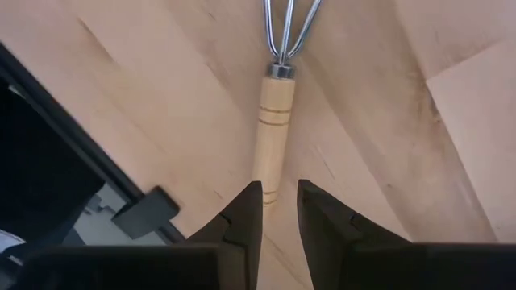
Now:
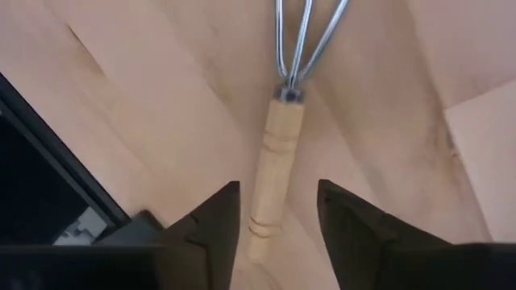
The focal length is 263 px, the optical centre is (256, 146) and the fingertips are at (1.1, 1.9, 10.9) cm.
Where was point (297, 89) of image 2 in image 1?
[288, 65]
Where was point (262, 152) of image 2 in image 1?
[259, 126]
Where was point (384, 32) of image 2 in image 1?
[364, 9]
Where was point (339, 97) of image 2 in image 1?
[326, 72]
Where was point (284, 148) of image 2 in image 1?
[279, 120]
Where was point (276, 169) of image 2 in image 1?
[273, 141]
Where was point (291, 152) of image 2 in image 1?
[285, 124]
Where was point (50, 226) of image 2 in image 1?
[70, 202]
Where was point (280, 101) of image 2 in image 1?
[272, 78]
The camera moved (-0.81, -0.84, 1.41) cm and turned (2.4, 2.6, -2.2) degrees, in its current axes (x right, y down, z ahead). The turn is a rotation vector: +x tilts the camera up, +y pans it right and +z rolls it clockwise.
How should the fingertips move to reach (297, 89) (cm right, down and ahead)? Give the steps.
Same point in image 1: (288, 65)
Lens distortion: small
With the camera's turn undone = (288, 65) rotated by (-2.4, -2.6, 2.2) degrees = (278, 78)
Shift in x = 278 - 297 = -19 px
Pixels from centre = 278 - 256 = 22 px
Depth = (focal length * move right - pixels from centre * move ahead) / shift = (263 * (-0.81) - 22 * 1.41) / (-19) = (-213.03 - 31.02) / (-19) = -244.05 / (-19) = 12.8 cm
Right of the camera = (x - centre x) * depth / focal length = (297 - 256) * 12.8 / 263 = 2.0 cm
Down from the camera = (y - centre y) * depth / focal length = (89 - 146) * 12.8 / 263 = -2.8 cm
Offset = (right, down, depth) - fingertips = (2.0, -2.8, 12.8) - (1.1, 1.9, 10.9) = (0.9, -4.7, 1.9) cm
Between the fingers? no
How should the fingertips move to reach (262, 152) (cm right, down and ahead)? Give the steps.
Same point in image 1: (259, 126)
Lens distortion: small
With the camera's turn undone = (259, 126) rotated by (-2.4, -2.6, 2.2) degrees = (248, 137)
Shift in y = 137 - 152 = -15 px
Pixels from centre = 137 - 146 = -9 px
Depth = (focal length * move down - pixels from centre * move ahead) / shift = (263 * (-0.84) - (-9) * 1.41) / (-15) = (-220.92 - (-12.69)) / (-15) = -208.23 / (-15) = 13.9 cm
Right of the camera = (x - centre x) * depth / focal length = (262 - 256) * 13.9 / 263 = 0.3 cm
Down from the camera = (y - centre y) * depth / focal length = (152 - 146) * 13.9 / 263 = 0.3 cm
Offset = (right, down, depth) - fingertips = (0.3, 0.3, 13.9) - (1.1, 1.9, 10.9) = (-0.8, -1.6, 3.0) cm
Between the fingers? no
